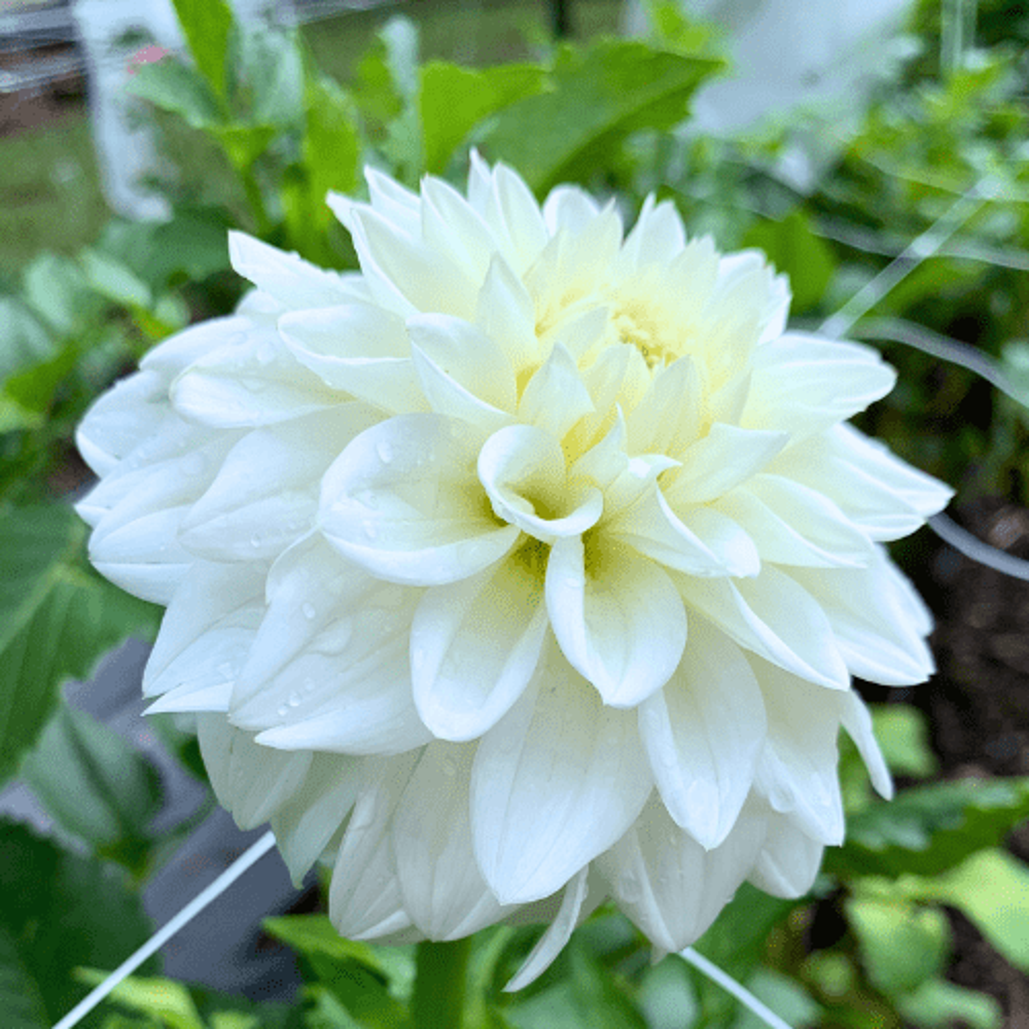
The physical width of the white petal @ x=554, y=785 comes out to 29 mm.
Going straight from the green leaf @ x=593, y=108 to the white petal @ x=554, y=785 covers 217 mm.
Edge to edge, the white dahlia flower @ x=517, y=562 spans 143 mm.
